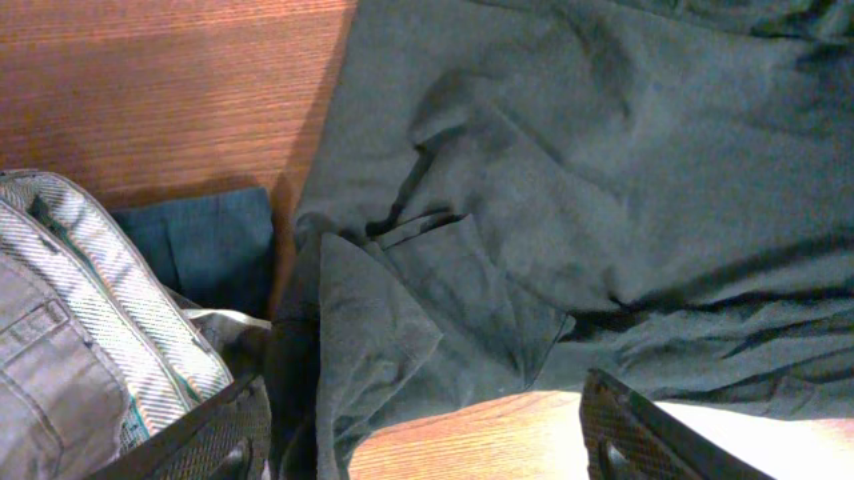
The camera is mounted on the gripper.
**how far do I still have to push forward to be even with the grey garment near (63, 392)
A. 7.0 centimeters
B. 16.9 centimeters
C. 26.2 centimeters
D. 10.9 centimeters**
A. 7.0 centimeters

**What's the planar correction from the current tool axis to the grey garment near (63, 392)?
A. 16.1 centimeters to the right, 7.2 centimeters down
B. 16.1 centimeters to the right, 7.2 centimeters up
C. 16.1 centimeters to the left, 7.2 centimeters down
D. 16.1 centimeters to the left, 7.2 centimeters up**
C. 16.1 centimeters to the left, 7.2 centimeters down

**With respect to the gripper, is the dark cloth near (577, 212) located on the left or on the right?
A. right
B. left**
A. right

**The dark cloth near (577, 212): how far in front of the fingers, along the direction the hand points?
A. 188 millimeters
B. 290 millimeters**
A. 188 millimeters

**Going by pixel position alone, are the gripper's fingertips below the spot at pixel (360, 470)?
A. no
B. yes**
A. no

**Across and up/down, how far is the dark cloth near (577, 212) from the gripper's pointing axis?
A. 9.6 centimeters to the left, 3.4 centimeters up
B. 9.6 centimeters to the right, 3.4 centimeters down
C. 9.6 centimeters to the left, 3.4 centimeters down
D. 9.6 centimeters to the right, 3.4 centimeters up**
B. 9.6 centimeters to the right, 3.4 centimeters down

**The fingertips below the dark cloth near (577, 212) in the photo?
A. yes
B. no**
A. yes

